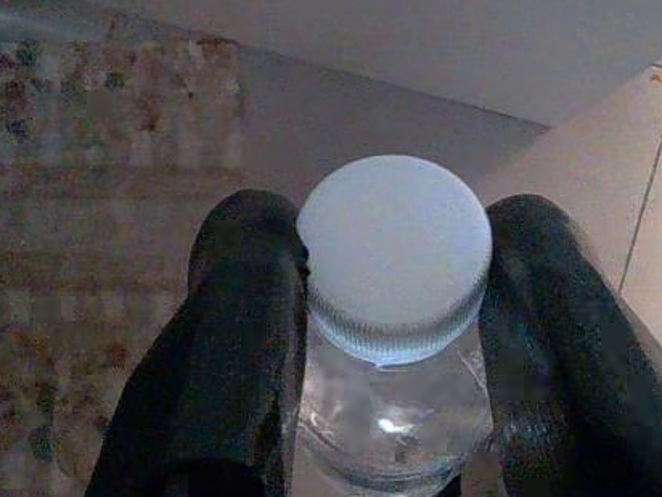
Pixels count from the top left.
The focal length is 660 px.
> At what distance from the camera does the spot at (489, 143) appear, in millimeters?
Roughly 633 millimeters
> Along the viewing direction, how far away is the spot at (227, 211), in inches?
Roughly 3.5 inches
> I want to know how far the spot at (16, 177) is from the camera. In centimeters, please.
Roughly 69.7 centimeters
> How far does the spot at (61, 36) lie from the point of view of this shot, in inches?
Roughly 27.1 inches
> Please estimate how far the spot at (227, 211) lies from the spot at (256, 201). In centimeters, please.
Roughly 0.4 centimeters
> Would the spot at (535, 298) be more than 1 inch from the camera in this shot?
Yes
